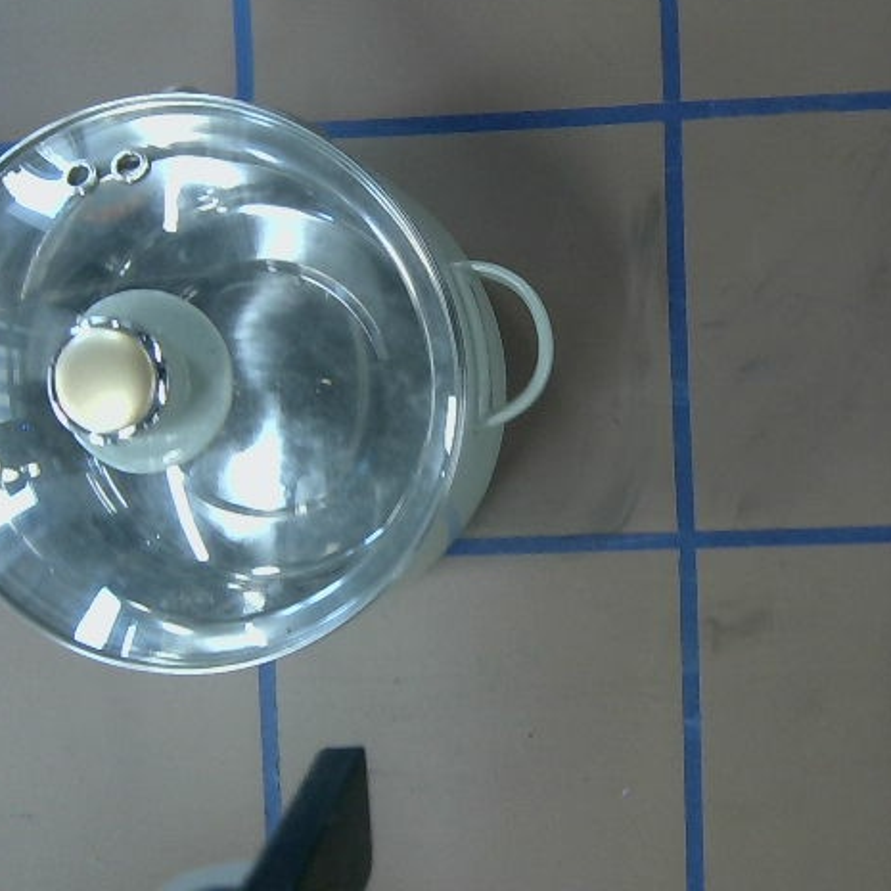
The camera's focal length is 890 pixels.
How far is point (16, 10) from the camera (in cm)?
50.4
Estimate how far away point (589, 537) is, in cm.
49.9
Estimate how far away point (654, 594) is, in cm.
49.8
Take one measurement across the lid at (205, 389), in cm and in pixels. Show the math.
True size ~ 23.7 cm
Endpoints: (205, 96), (205, 667)
Size in the image = 667 - 96 = 571 px
